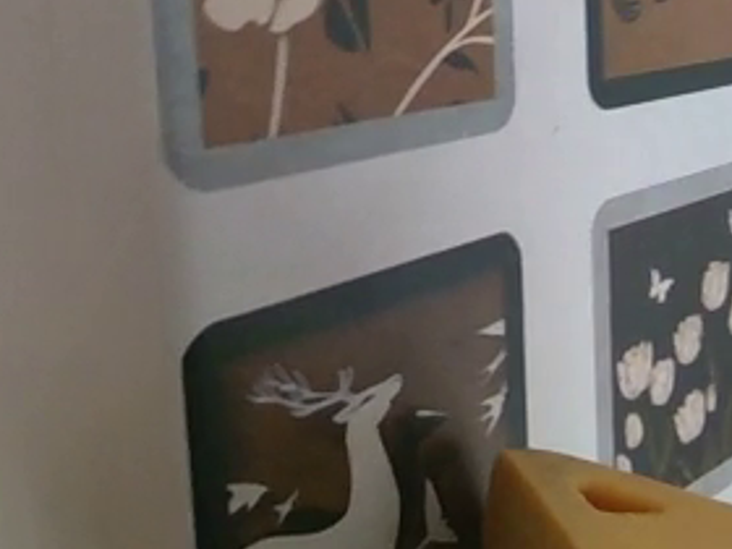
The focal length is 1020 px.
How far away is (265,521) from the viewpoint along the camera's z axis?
77 mm

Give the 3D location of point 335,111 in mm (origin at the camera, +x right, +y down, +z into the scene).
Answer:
(-2, -12, 76)

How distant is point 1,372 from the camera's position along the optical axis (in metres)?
0.091

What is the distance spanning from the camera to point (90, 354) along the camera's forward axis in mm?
77

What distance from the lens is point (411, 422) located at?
3.43 inches

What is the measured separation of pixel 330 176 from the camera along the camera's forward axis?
7.6cm

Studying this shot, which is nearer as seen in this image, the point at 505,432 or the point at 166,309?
the point at 166,309

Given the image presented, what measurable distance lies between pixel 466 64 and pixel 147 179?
0.032 meters

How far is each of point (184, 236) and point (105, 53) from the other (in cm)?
1.4

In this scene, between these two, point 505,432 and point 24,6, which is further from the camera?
point 505,432

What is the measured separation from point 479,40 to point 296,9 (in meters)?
0.021

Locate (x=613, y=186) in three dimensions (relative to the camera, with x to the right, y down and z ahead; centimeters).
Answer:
(2.4, -0.9, 10.4)

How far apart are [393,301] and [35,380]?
0.031 meters

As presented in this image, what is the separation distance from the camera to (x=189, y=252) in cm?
6.8

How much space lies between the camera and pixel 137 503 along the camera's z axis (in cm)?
7.6

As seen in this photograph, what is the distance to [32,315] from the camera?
0.274 ft

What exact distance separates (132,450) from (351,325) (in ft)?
0.062

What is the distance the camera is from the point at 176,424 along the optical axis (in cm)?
7.1

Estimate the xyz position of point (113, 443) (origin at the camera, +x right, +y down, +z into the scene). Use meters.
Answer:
(-0.019, 0.013, 0.077)

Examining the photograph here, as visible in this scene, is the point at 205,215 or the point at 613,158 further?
the point at 613,158
